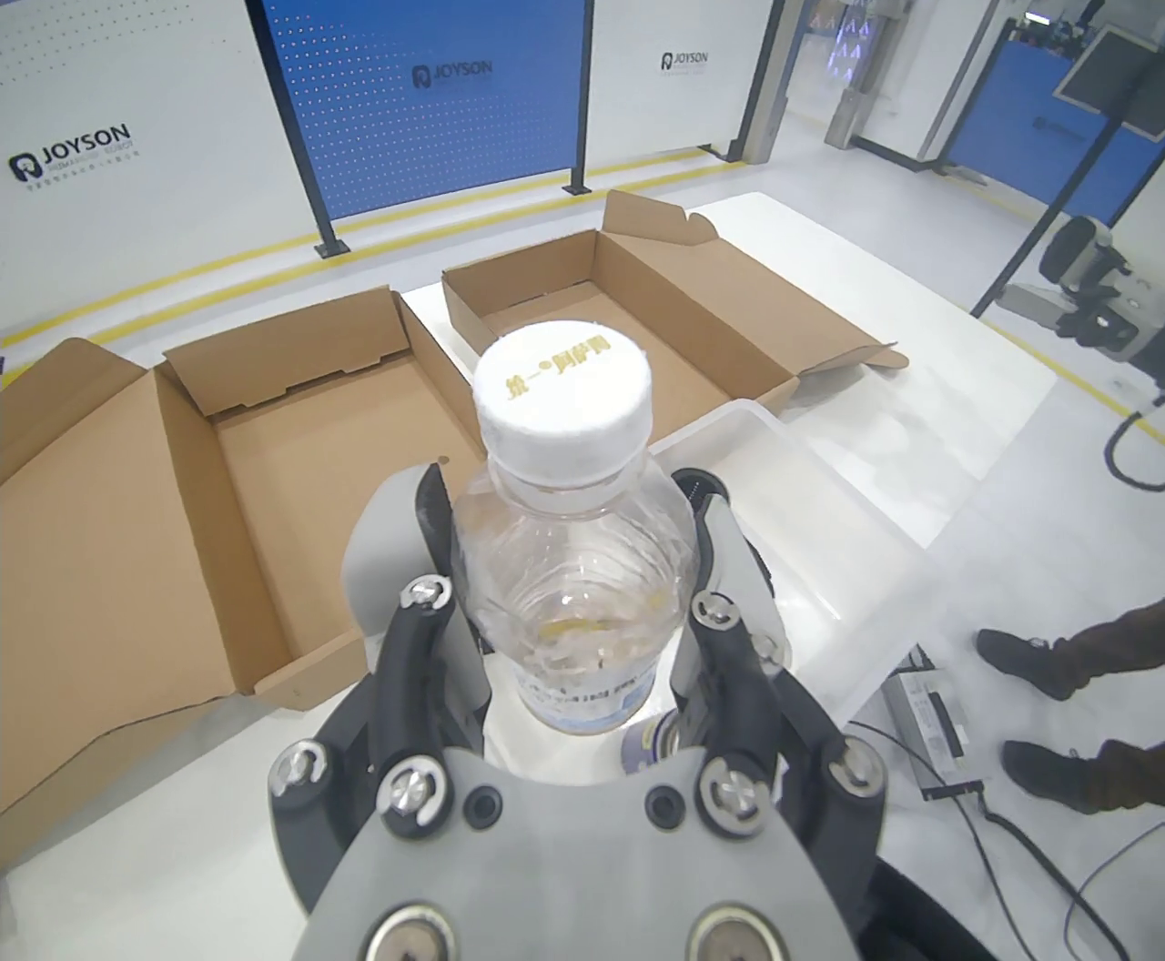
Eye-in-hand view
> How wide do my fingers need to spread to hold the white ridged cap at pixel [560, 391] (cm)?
3.3 centimeters
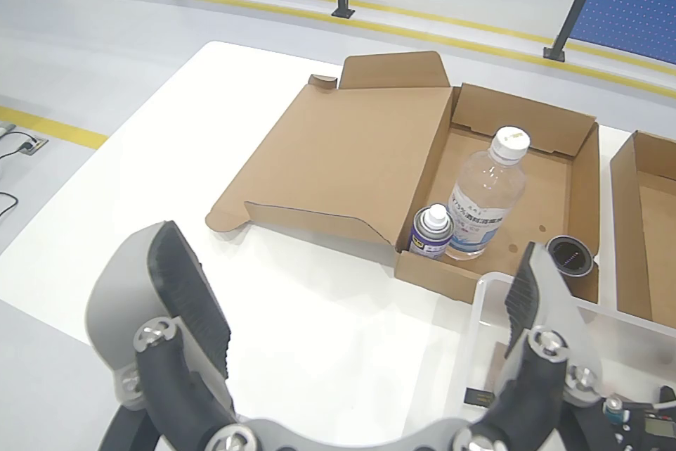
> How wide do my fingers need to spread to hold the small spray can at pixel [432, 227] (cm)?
4.0 centimeters
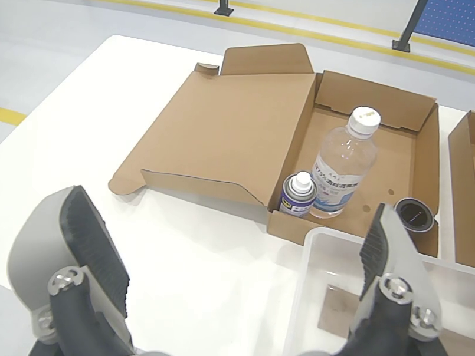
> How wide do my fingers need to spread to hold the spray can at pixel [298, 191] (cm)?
4.1 centimeters
